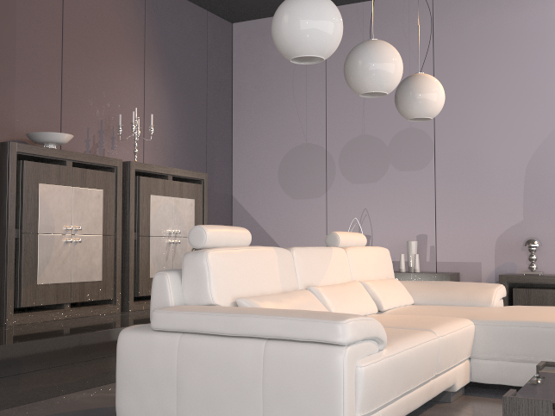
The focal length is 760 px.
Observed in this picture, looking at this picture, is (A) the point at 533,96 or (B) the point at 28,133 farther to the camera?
(A) the point at 533,96

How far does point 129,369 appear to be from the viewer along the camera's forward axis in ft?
9.31

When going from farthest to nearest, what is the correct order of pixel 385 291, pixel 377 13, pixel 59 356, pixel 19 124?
pixel 377 13 > pixel 19 124 > pixel 385 291 > pixel 59 356

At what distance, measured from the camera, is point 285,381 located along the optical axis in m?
2.56

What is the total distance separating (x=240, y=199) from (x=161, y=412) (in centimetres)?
480

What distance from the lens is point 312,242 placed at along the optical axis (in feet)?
23.4

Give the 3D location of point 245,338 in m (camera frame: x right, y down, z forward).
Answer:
(-0.11, 0.45, 2.67)

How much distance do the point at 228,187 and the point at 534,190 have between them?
2.80m

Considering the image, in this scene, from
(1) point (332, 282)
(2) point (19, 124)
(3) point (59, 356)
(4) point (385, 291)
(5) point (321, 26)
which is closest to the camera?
(5) point (321, 26)

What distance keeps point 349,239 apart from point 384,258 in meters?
0.41

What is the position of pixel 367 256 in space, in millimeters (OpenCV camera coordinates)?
(544, 293, 4694)

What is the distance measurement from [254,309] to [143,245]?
2926 millimetres

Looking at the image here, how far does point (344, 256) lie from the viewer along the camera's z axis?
4.35 metres

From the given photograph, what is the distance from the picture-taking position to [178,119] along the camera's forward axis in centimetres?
671

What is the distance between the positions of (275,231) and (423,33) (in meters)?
2.25

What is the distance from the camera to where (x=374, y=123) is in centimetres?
693

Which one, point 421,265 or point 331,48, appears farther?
point 421,265

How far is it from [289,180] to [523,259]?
220 cm

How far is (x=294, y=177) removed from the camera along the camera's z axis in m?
7.25

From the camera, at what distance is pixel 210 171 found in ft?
23.6

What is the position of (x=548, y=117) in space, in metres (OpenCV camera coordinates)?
(2.17, -0.73, 6.29)

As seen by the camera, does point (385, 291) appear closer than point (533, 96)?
Yes

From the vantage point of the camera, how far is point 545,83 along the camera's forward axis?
6.31 meters
